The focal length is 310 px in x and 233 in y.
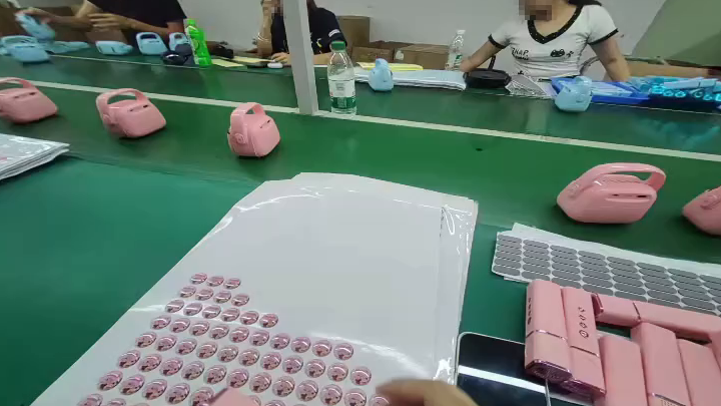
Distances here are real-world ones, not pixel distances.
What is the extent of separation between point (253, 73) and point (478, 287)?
1.378 meters

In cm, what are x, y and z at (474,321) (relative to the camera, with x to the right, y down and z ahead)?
(12.4, 16.9, 33.9)

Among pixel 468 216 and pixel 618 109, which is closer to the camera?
pixel 468 216

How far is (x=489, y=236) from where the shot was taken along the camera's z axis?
421 mm

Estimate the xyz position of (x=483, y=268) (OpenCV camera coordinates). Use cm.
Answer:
(15.3, 10.7, 38.3)

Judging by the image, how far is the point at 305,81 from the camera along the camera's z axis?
2.469 feet

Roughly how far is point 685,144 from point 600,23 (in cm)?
72.6

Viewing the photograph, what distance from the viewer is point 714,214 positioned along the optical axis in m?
0.413

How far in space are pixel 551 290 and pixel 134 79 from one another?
209.8 cm

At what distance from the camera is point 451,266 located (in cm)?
37.1

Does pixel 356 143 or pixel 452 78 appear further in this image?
pixel 452 78

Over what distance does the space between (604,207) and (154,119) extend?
2.955 ft

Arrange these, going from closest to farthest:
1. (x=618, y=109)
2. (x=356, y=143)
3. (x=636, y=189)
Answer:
(x=636, y=189) → (x=356, y=143) → (x=618, y=109)

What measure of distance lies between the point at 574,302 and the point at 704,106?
50.92 inches

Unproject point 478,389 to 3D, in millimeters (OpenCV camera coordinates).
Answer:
(101, 208, 268)

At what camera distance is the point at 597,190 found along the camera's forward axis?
409 mm

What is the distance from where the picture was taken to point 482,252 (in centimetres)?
40.2

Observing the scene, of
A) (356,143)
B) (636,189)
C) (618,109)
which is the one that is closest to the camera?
(636,189)

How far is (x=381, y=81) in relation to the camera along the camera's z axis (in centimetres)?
96.1

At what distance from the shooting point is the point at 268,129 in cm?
61.2

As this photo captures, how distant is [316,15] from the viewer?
4.341 ft

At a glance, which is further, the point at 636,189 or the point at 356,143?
the point at 356,143

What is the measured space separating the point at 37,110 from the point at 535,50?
169.5 cm
